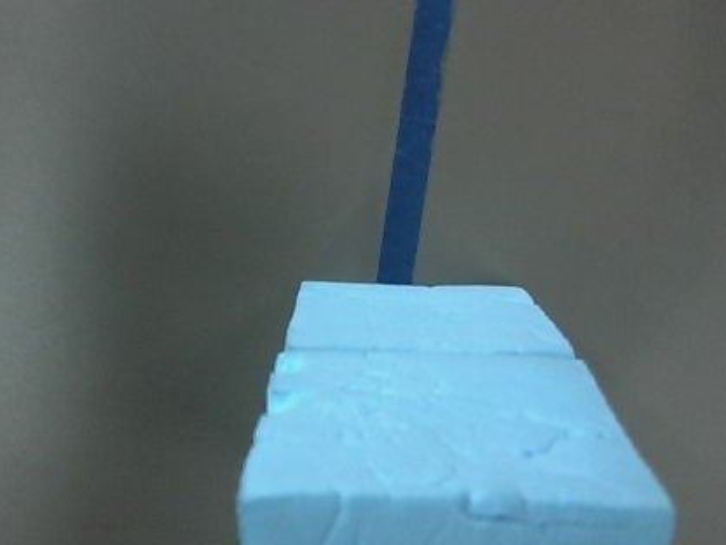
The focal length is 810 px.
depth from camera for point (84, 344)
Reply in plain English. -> The depth of point (84, 344) is 22.3 centimetres.
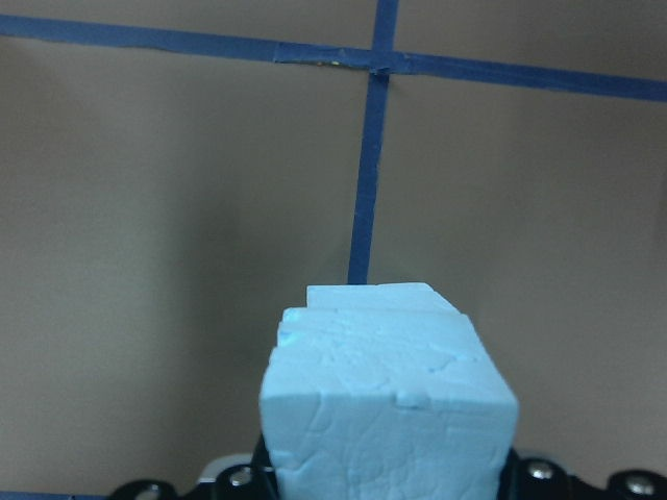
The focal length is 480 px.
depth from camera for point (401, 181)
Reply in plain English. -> The depth of point (401, 181) is 23.9 centimetres.
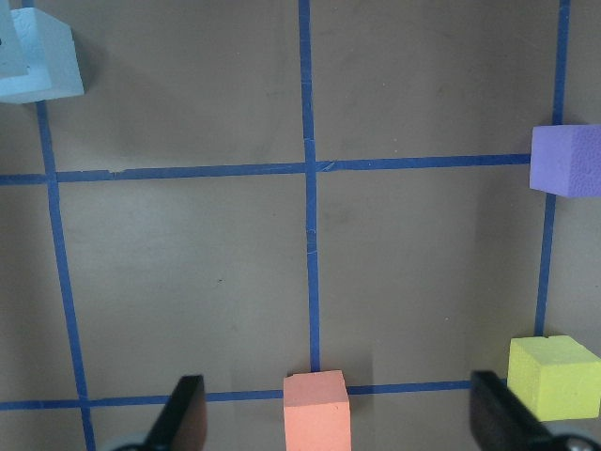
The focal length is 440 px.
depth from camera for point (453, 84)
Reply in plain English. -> The depth of point (453, 84) is 40.4 centimetres.
